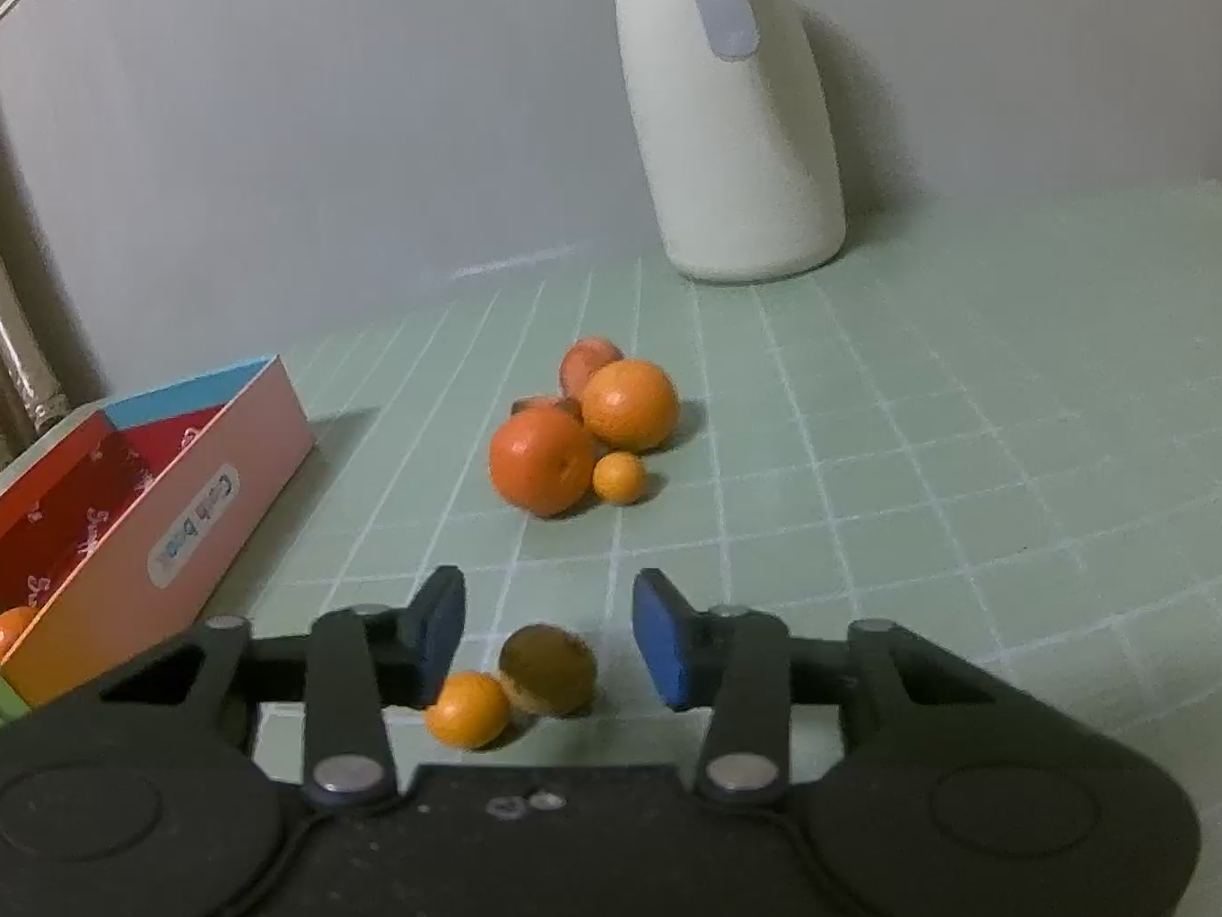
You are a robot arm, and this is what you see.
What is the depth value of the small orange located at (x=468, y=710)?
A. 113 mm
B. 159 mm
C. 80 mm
B. 159 mm

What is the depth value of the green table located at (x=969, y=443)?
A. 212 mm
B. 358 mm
A. 212 mm

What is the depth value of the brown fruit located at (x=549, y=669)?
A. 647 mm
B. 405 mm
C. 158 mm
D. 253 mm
C. 158 mm

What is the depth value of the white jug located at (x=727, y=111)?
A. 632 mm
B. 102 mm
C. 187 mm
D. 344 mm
D. 344 mm

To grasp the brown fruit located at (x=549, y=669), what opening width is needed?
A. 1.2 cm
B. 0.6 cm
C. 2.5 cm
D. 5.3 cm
C. 2.5 cm

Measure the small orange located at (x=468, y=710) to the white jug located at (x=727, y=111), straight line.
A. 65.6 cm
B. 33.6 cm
B. 33.6 cm

